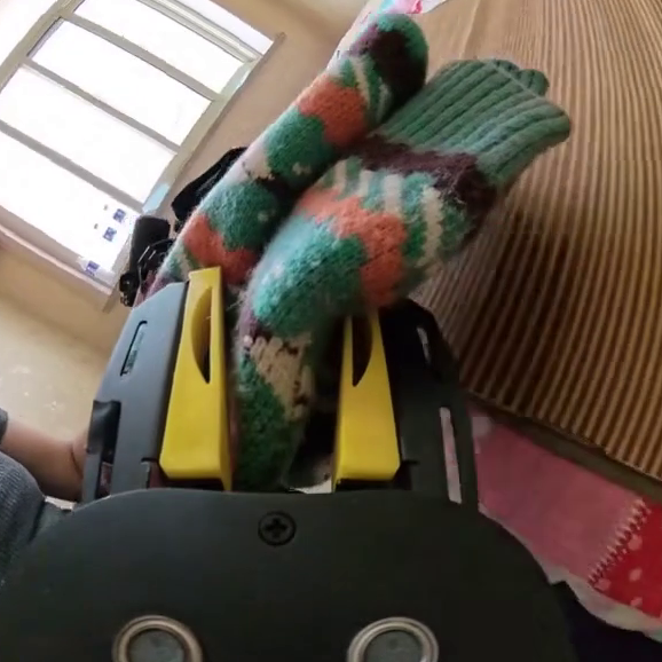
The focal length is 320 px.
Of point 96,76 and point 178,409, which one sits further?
point 96,76

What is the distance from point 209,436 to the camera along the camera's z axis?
66 mm

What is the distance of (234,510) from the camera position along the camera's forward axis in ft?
0.163

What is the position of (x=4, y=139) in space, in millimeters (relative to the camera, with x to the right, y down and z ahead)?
(-1928, -1089, 1004)

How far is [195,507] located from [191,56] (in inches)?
89.07

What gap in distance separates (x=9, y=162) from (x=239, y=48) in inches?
63.25

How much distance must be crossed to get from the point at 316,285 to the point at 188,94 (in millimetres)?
2067

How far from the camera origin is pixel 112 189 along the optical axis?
4.533ft

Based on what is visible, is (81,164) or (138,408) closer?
(138,408)

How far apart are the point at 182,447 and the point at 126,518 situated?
21 mm

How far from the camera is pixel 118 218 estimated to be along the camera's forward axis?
56.88 inches

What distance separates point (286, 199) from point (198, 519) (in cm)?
8.7

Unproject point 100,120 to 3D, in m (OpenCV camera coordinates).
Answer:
(-1.300, -1.183, 1.250)

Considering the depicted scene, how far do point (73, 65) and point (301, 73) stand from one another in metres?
1.458

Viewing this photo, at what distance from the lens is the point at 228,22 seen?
1.259 metres

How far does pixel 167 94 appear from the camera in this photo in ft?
4.468

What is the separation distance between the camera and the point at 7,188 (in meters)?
1.101

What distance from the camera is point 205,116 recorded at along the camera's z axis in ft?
4.751

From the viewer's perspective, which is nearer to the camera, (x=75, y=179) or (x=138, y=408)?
(x=138, y=408)

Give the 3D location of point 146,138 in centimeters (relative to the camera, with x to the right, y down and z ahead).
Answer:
(-103.0, -108.0, 138.8)

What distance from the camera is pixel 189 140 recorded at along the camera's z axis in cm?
144.7
